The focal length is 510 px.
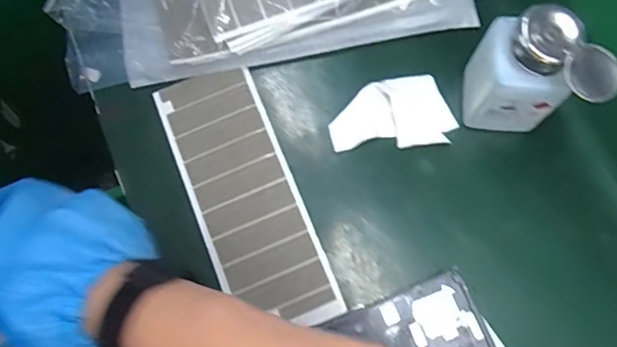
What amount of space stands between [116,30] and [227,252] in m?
0.20

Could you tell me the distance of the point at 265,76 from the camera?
41.6 cm

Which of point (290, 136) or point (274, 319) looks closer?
point (274, 319)

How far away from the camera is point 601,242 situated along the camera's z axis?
36.9 centimetres

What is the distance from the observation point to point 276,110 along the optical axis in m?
0.41

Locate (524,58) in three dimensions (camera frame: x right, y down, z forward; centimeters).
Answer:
(13.5, -7.2, 31.9)

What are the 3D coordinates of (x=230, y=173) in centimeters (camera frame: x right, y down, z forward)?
(-6.1, 0.0, 39.8)

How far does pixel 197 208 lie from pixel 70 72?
5.56 inches

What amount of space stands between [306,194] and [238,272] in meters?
0.08

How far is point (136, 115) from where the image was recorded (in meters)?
0.42

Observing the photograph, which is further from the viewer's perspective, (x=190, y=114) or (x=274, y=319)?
(x=190, y=114)

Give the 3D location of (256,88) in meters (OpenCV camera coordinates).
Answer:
(-0.042, -0.069, 0.414)

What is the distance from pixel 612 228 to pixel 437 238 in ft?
0.41

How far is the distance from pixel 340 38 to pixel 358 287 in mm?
196

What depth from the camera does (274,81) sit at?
16.33 inches

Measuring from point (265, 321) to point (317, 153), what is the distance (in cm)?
16.1

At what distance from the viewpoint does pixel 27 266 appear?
11.14 inches

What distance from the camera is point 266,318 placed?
27.3cm

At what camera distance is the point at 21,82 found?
0.71m

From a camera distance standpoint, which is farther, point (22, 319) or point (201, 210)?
point (201, 210)

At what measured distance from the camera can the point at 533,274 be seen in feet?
1.21
